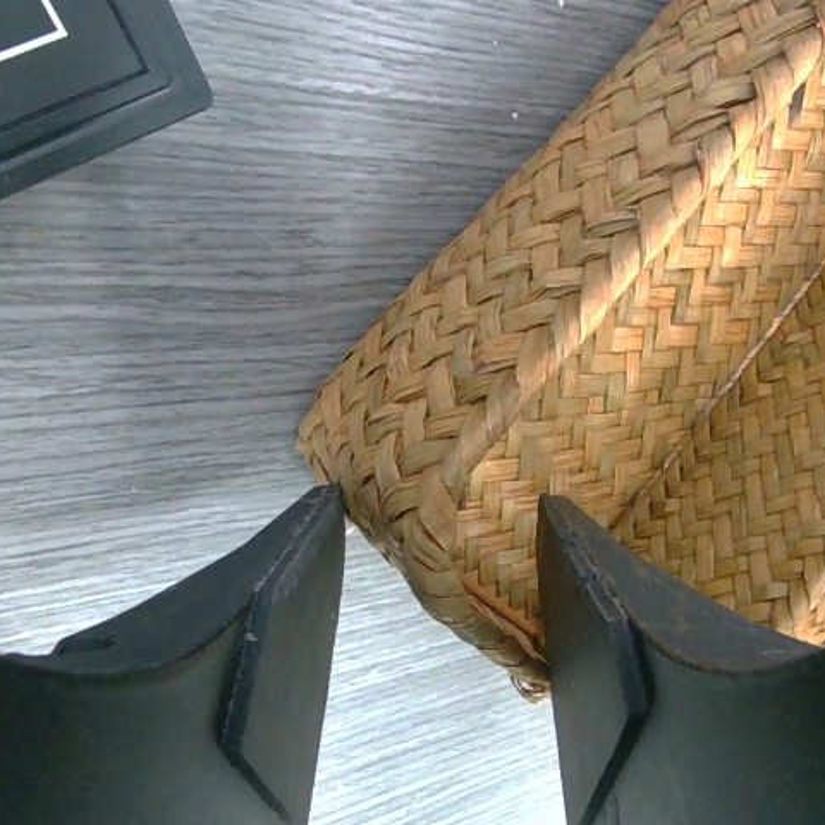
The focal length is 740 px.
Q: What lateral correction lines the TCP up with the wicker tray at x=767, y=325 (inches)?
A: Right 3.9in
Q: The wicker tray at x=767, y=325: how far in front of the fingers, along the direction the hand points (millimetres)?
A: About 81mm
